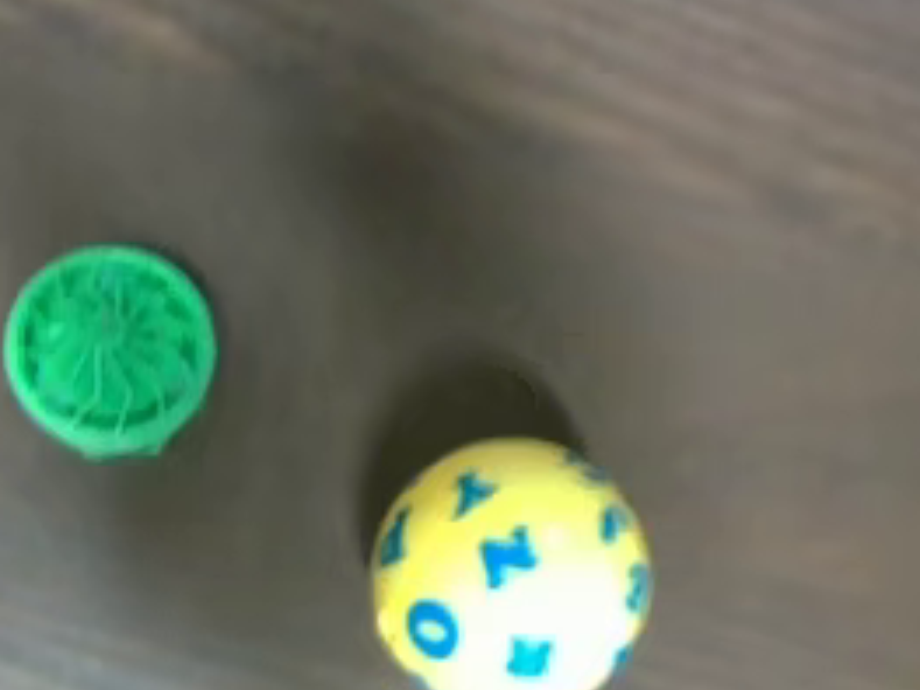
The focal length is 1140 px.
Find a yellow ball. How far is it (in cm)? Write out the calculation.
Position in the image: (508, 551)
Endpoints: (414, 481), (607, 674)
Size in the image = √((607 − 414)² + (674 − 481)²) = 273 px
Physical size ≈ 6.2 cm
Depth = focal length × physical size / size in the image = 1140 × 6.2 / 273 = 25.9 cm
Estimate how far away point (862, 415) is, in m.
0.334
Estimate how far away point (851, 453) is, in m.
0.332
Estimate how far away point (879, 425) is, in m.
0.334
